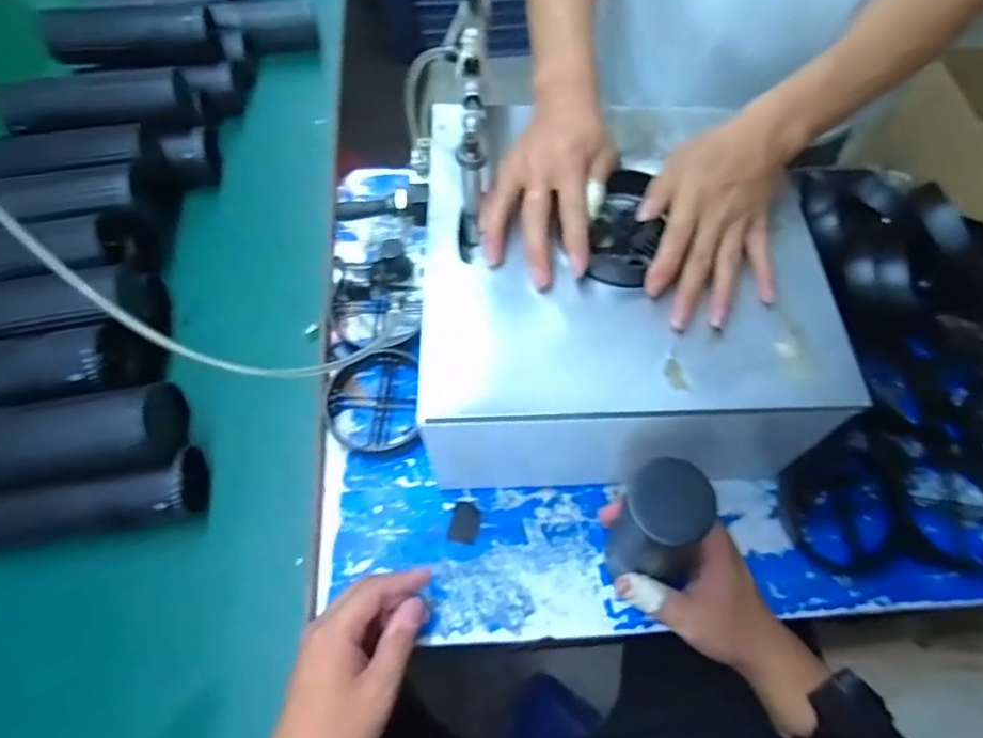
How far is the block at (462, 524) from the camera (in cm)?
50.7
